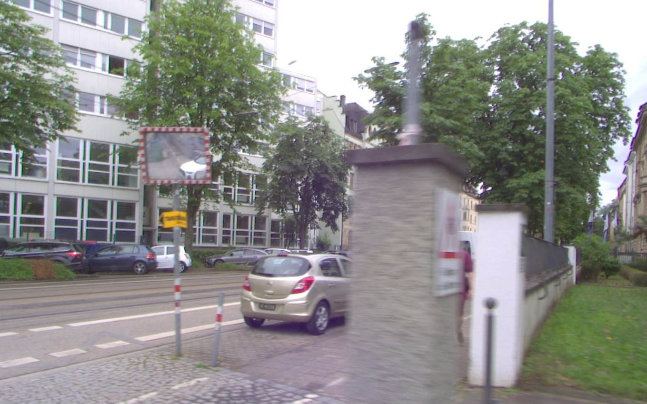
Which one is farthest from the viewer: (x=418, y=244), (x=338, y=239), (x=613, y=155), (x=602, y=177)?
(x=338, y=239)

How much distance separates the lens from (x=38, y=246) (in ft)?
68.6

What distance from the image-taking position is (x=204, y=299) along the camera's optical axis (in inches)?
516

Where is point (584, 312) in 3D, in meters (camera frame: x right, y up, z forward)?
(5.56, -2.26, 9.76)

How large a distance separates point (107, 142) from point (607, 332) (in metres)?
32.0

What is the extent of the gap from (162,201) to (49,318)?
97.6ft

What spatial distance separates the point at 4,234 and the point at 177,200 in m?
12.5

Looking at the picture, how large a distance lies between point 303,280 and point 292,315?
0.62m

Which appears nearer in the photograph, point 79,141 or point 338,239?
point 79,141

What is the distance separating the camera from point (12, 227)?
28952 mm

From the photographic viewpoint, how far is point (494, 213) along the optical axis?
4976 mm

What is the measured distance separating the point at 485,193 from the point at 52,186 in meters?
28.4

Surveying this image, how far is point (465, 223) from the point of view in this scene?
2613 mm

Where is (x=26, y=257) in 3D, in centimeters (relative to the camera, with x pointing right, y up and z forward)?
(-1234, -222, 1943)

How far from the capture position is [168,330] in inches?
341

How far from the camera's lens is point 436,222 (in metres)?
2.25

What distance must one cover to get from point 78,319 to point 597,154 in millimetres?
31174

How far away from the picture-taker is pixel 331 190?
38.2 metres

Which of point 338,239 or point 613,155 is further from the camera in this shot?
point 338,239

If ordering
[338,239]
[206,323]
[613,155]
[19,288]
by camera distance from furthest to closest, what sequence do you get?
[338,239]
[613,155]
[19,288]
[206,323]

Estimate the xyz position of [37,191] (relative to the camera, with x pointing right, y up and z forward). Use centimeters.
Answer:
(-1804, 63, 2980)

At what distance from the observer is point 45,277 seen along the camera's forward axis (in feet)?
59.3
